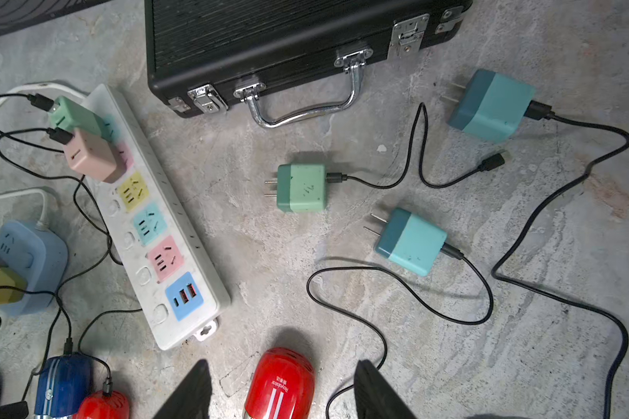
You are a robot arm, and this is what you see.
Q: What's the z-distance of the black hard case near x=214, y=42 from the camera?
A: 24.7 cm
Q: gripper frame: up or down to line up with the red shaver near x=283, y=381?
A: down
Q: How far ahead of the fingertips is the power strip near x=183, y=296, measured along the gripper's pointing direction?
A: 14.0 cm
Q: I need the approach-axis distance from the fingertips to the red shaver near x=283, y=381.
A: 8.3 cm
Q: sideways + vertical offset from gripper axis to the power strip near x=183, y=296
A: left 9.6 cm and down 8.5 cm
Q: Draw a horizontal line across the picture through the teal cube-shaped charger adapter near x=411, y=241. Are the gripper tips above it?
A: no
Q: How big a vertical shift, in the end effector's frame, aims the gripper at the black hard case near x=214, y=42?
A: up 12.5 cm
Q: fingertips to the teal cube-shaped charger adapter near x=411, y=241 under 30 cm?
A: yes
